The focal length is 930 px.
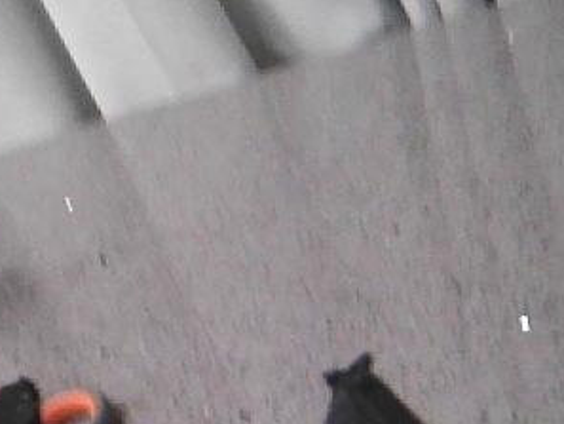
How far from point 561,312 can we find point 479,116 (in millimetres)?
173

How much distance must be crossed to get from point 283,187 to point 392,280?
12.4 centimetres

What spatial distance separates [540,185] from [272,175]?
6.14 inches

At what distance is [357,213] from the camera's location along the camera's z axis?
451mm

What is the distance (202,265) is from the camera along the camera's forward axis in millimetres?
461

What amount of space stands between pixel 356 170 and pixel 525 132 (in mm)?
84

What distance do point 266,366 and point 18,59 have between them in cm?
41.9

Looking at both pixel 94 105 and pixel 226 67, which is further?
pixel 94 105

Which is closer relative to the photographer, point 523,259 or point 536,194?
point 523,259

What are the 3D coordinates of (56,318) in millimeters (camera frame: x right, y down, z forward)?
(-115, 55, 468)

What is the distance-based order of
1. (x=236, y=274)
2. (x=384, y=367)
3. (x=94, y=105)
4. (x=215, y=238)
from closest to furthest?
(x=384, y=367) < (x=236, y=274) < (x=215, y=238) < (x=94, y=105)

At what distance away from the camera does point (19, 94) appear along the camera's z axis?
707 millimetres

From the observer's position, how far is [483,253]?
389mm

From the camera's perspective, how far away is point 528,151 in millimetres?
446

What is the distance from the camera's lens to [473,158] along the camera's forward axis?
0.457 meters

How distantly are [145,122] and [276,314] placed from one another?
0.297 m

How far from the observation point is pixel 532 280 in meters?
0.363

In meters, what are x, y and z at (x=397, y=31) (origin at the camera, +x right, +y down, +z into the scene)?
(0.084, -0.131, 0.686)

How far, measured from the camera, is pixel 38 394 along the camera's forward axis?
0.402 metres

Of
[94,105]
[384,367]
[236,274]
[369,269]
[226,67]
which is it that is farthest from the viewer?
[94,105]

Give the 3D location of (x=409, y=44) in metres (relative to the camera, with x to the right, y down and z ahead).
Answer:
(0.081, -0.108, 0.607)

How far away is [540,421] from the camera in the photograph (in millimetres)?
303

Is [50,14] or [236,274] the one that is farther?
[50,14]
